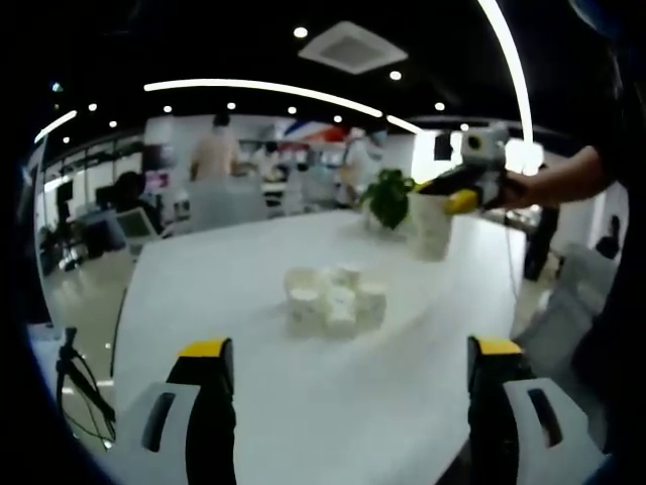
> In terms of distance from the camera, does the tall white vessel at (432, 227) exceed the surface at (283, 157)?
No.
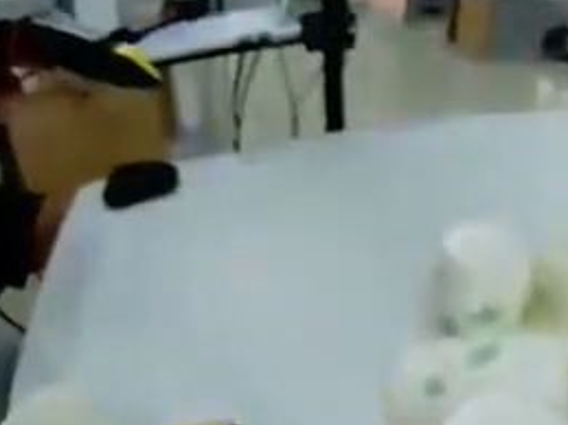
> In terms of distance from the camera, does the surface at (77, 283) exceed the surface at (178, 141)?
No.
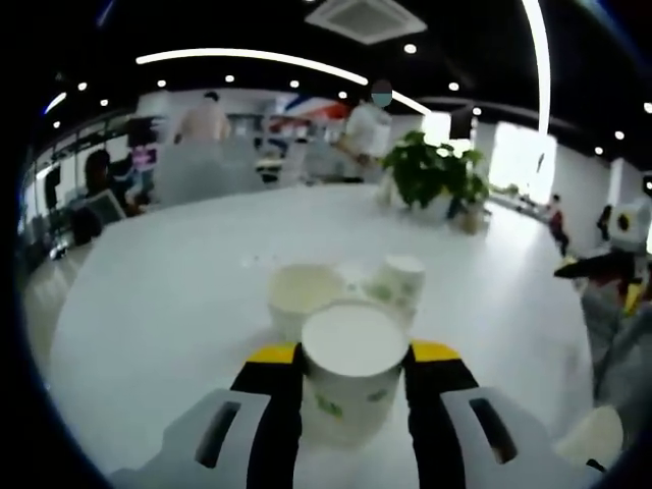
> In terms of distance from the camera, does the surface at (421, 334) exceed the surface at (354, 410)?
Yes.
